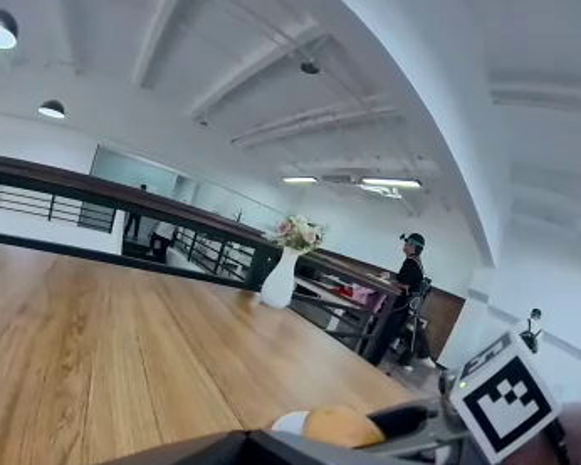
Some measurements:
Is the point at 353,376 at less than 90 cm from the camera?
yes

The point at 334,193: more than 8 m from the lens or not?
no

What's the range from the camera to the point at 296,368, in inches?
16.3

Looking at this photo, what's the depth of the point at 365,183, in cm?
485.0

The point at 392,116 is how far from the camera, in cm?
335.9

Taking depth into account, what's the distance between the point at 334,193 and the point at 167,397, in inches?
223.0

